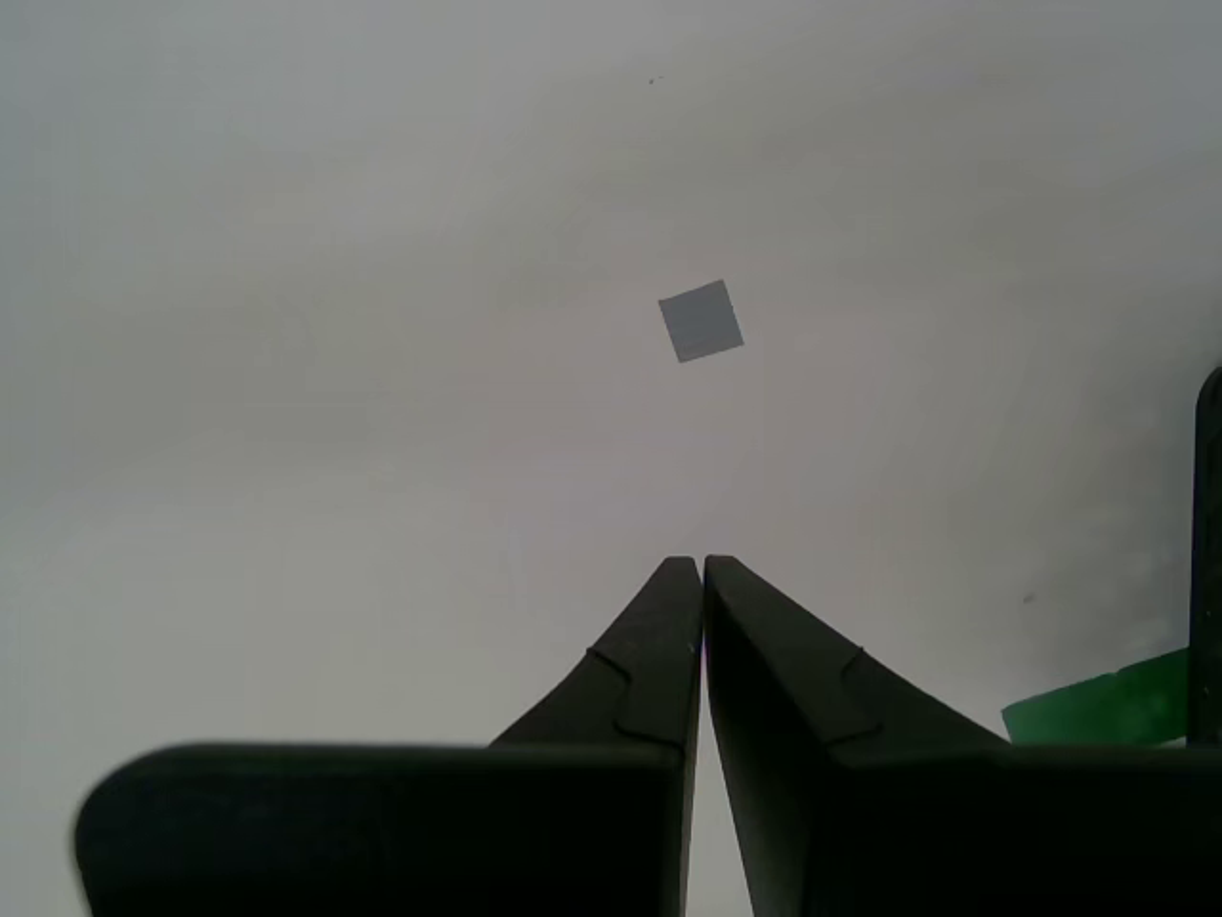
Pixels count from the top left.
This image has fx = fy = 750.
The grey square has a width of 23 millimeters.
